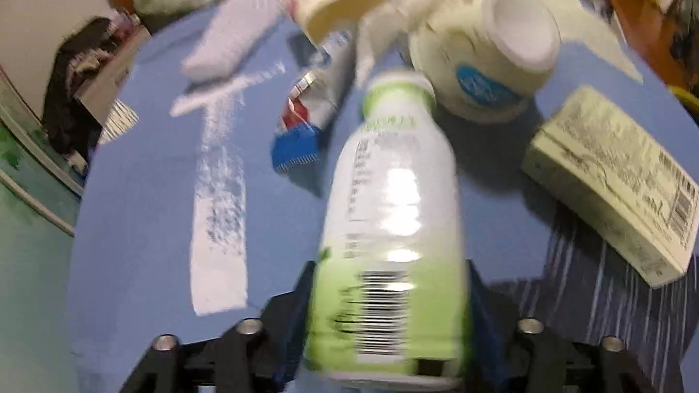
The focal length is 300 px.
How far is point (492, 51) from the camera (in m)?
0.13
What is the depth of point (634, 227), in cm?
11.2
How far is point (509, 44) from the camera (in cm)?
12.5
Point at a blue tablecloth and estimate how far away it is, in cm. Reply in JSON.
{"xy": [146, 216], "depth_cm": 16.4}
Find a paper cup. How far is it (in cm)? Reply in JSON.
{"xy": [330, 6], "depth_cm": 18.6}
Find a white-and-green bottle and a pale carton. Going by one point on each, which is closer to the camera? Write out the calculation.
White-and-green bottle: pixel (393, 236), depth: about 9.0 cm
Pale carton: pixel (616, 182), depth: about 11.7 cm
Depths: 9.0 < 11.7
Closer to the camera: white-and-green bottle
